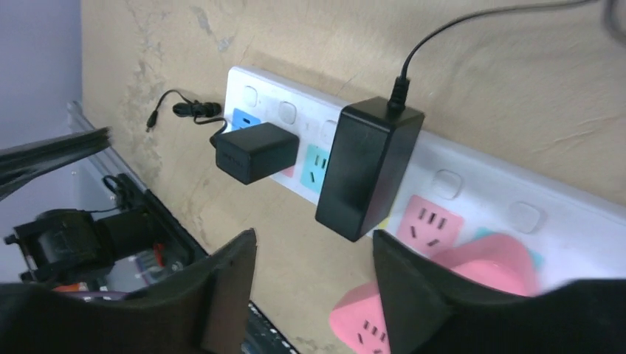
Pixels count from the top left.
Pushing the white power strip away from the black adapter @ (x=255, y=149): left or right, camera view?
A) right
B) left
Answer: A)
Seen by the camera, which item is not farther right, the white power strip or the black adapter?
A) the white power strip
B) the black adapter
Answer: B)
